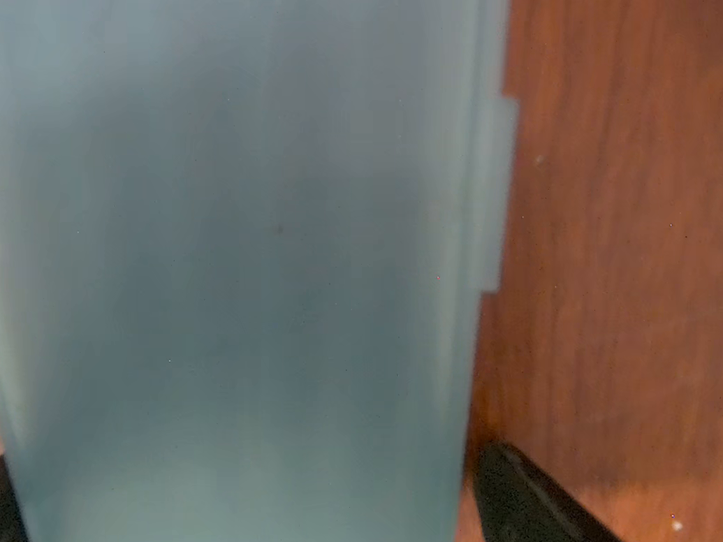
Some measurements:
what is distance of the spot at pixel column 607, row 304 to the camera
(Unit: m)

0.094 m or so.

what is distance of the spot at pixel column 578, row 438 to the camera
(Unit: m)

0.105 m or so.

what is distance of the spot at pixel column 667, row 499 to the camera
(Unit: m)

0.116 m or so.

